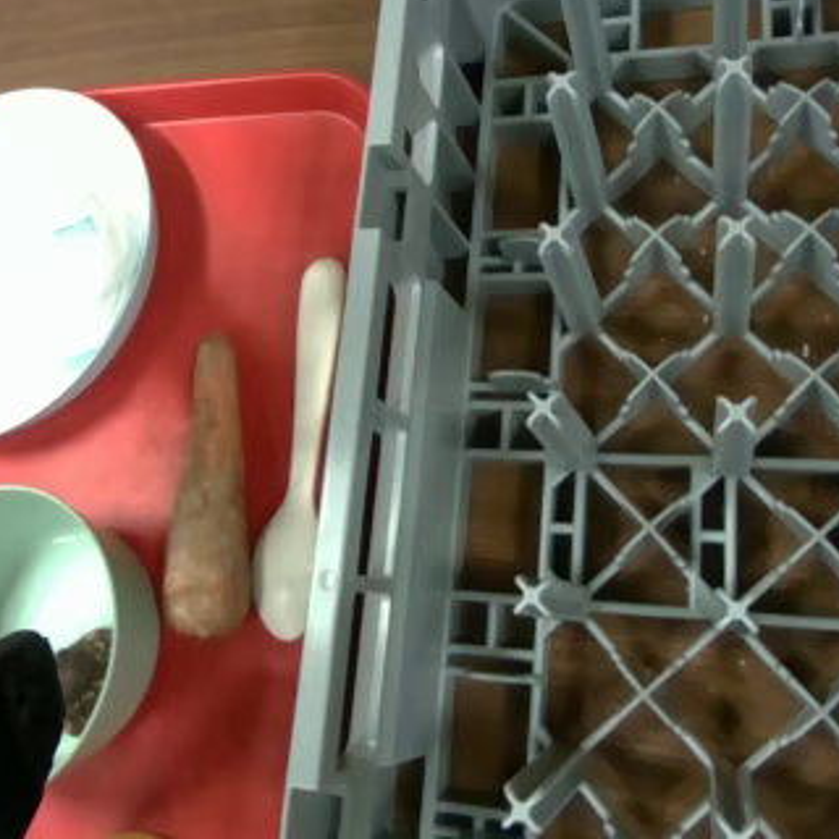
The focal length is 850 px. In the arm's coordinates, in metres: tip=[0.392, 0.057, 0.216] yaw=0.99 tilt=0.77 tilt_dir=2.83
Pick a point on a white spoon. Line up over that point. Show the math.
White spoon: at (281, 575)
Going straight down, the gripper lands at: (615, 651)
Error right in the picture ≈ -0.126 m
Error up in the picture ≈ 0.026 m
Picture right, in the arm's axes = (cos(yaw), sin(yaw)) = (cos(0.99), sin(0.99)) = (0.549, 0.836)
Picture up, in the arm's axes = (-sin(yaw), cos(yaw)) = (-0.836, 0.549)
Move = error right × picture right + error up × picture up = -0.126 × (0.549, 0.836) + 0.026 × (-0.836, 0.549) = (-0.091, -0.091) m
New position = tip + move = (0.392, 0.057) + (-0.091, -0.091) = (0.301, -0.034) m
Length of the move = √((-0.091)² + (-0.091)²) = 0.129 m
Lined up already (within 0.02 m)? 0.129 ≥ 0.02, so no
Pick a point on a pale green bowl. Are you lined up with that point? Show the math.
Pale green bowl: at (3, 567)
Going straight down, the gripper lands at: (615, 651)
Error right in the picture ≈ -0.259 m
Error up in the picture ≈ 0.030 m
Picture right, in the arm's axes = (cos(yaw), sin(yaw)) = (cos(0.99), sin(0.99)) = (0.549, 0.836)
Picture up, in the arm's axes = (-sin(yaw), cos(yaw)) = (-0.836, 0.549)
Move = error right × picture right + error up × picture up = -0.259 × (0.549, 0.836) + 0.030 × (-0.836, 0.549) = (-0.167, -0.200) m
New position = tip + move = (0.392, 0.057) + (-0.167, -0.200) = (0.225, -0.143) m
Length of the move = √((-0.167)² + (-0.200)²) = 0.261 m
Lined up (within 0.02 m)? 0.261 ≥ 0.02, so no
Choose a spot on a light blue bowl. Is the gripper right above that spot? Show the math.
Light blue bowl: at (3, 250)
Going straight down, the gripper lands at: (615, 651)
Error right in the picture ≈ -0.301 m
Error up in the picture ≈ 0.189 m
Picture right, in the arm's axes = (cos(yaw), sin(yaw)) = (cos(0.99), sin(0.99)) = (0.549, 0.836)
Picture up, in the arm's axes = (-sin(yaw), cos(yaw)) = (-0.836, 0.549)
Move = error right × picture right + error up × picture up = -0.301 × (0.549, 0.836) + 0.189 × (-0.836, 0.549) = (-0.323, -0.148) m
New position = tip + move = (0.392, 0.057) + (-0.323, -0.148) = (0.069, -0.091) m
Length of the move = √((-0.323)² + (-0.148)²) = 0.355 m
Lined up (within 0.02 m)? 0.355 ≥ 0.02, so no
